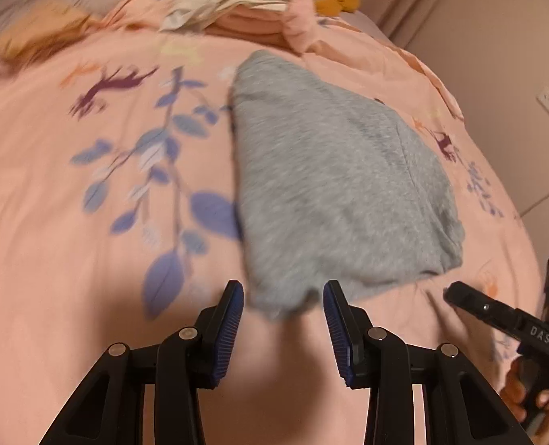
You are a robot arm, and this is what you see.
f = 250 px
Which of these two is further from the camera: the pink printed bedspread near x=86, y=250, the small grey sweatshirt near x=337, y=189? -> the small grey sweatshirt
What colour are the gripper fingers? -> Black
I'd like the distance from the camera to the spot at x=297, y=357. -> 134 mm
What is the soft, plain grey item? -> It is a folded piece of clothing.
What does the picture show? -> A folded grey garment lies on a peach bedspread printed with leaves and animals, with black gripper fingers in front of it.
